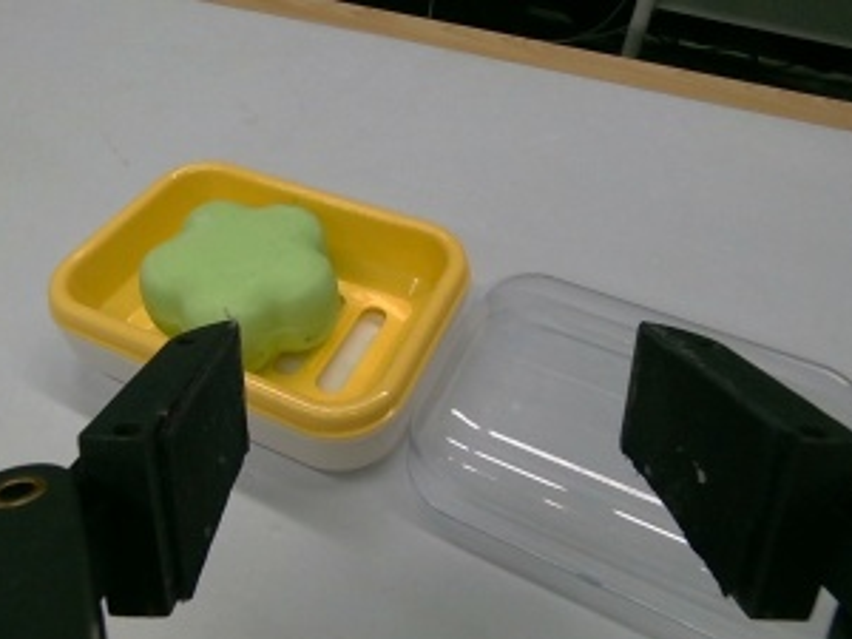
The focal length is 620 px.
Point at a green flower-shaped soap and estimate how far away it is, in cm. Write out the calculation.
Pixel: (242, 268)
Opposite edges: (140, 285), (336, 285)
Size in pixels = 336 - 140 = 196 px
Actual size ≈ 6.3 cm
Distance = focal length * actual size / size in pixels = 620 * 6.3 / 196 = 19.9 cm
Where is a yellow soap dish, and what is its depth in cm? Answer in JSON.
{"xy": [401, 291], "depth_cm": 23.5}
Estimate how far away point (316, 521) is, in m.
0.189
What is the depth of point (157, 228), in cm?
24.1
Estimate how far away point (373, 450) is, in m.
0.186
